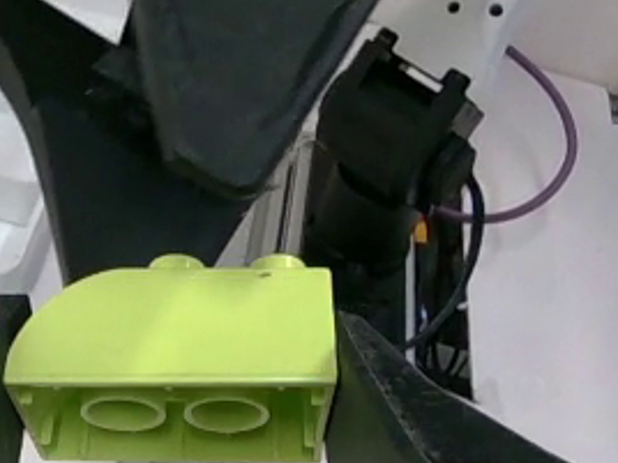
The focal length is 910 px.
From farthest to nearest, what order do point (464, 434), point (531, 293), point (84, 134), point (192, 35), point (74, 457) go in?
1. point (531, 293)
2. point (84, 134)
3. point (74, 457)
4. point (192, 35)
5. point (464, 434)

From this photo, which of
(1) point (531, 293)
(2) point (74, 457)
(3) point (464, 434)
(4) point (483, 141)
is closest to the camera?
(3) point (464, 434)

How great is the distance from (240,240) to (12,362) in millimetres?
483

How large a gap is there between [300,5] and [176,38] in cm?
2.0

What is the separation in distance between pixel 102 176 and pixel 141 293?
0.07 meters

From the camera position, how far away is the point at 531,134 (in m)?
0.78

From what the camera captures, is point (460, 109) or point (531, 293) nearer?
point (460, 109)

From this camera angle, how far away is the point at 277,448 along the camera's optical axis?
0.469ft

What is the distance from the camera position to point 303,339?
130 millimetres

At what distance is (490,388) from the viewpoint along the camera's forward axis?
1.849 ft

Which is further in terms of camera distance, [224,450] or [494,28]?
[494,28]

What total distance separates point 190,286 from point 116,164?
73 millimetres

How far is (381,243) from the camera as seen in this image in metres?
0.57

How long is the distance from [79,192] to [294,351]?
0.08m

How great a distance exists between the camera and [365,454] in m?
0.11

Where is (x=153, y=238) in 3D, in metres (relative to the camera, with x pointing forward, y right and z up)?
(0.192, -0.034, -0.001)

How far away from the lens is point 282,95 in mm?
122

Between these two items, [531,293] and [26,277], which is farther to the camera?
[531,293]

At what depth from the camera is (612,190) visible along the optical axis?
2.463 ft

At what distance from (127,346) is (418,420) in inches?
1.90

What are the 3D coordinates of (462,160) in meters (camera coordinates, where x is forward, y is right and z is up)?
(0.511, 0.083, 0.039)

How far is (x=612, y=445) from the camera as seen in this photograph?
0.56m

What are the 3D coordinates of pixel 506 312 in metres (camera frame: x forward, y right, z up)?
(0.615, 0.128, -0.053)
